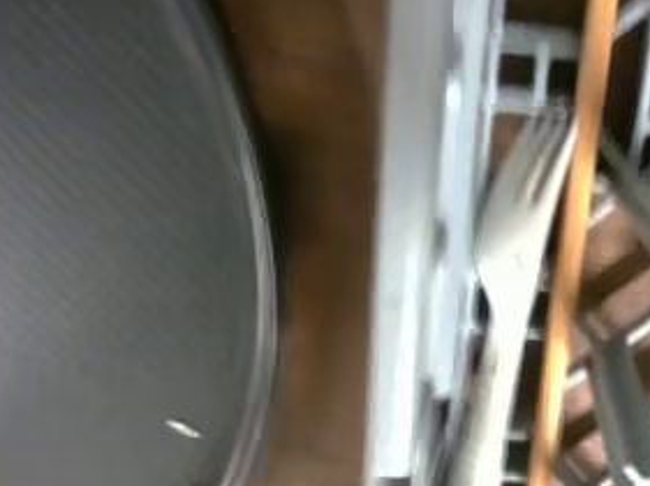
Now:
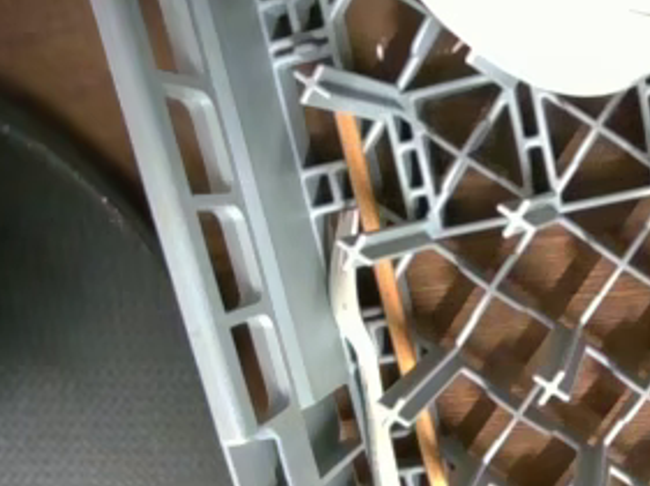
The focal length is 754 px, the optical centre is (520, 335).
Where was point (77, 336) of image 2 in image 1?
[29, 146]
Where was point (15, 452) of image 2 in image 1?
out of view
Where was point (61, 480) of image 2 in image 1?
out of view
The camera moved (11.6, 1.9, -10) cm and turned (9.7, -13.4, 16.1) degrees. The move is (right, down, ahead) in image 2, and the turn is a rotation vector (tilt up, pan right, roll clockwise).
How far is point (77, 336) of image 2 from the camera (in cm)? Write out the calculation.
Same point in image 1: (29, 146)
Lens distortion: small
Corrected for the turn = (29, 146) rotated by (-9.7, 13.4, -16.1) degrees = (242, 392)
Shift in x = 242 - 77 = 165 px
Pixels from centre = 242 - 520 = -278 px
Depth = (focal length * move right - pixels from centre * move ahead) / shift = (754 * 11.6 - (-278) * (-10)) / 165 = (8746.4 - 2780) / 165 = 5966.4 / 165 = 36.2 cm
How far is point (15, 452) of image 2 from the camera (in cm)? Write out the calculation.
Same point in image 1: out of view, so can't triangulate
Depth by eye: about 38.1 cm
